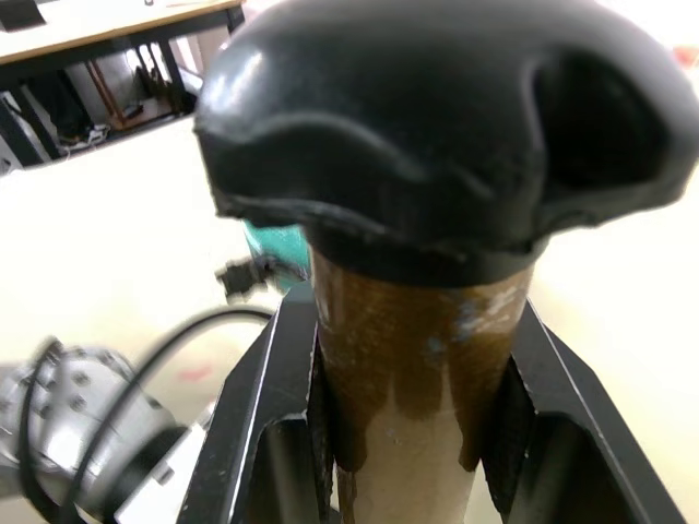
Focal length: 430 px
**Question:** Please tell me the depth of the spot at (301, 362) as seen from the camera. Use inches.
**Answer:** It's 2.5 in away.

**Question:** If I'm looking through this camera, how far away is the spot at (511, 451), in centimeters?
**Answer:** 6.2 cm or so.

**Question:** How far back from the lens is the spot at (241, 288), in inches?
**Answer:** 8.3 in.

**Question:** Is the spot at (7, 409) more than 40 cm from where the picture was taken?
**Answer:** No.

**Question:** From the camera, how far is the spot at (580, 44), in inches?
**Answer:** 1.8 in or so.

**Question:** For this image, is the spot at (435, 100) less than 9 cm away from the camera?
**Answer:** Yes.

